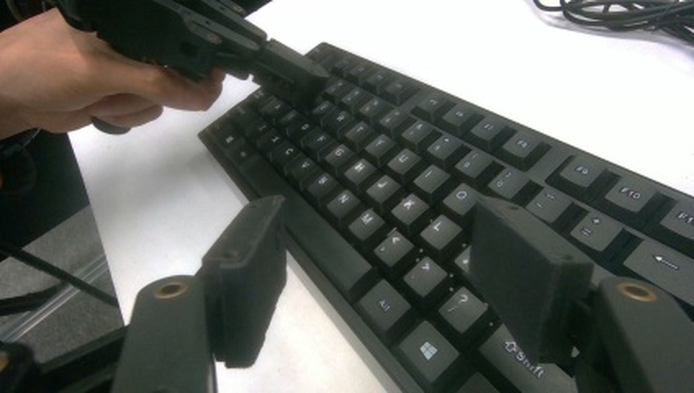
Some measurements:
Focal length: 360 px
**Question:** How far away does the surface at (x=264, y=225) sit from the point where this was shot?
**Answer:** 3.3 inches

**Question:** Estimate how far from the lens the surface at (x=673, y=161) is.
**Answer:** 6.5 inches

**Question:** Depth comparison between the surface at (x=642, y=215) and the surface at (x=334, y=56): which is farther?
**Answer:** the surface at (x=334, y=56)

